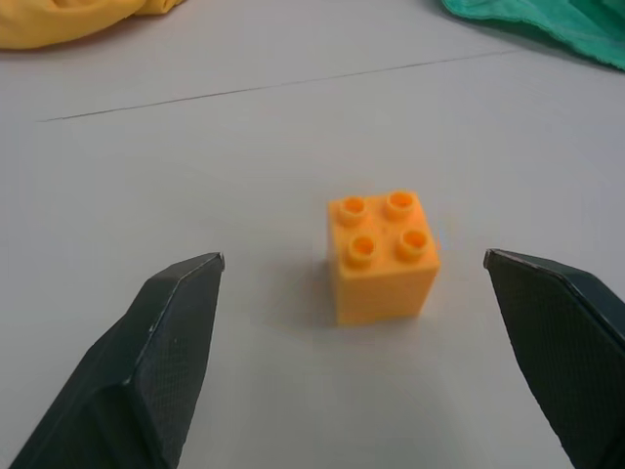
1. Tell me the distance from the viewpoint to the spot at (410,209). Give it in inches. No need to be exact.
5
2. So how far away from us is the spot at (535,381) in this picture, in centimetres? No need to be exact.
8
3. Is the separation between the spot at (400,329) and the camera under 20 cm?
Yes
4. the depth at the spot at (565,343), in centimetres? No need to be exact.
7
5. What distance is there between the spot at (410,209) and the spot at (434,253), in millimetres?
16
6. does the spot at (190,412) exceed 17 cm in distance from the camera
No
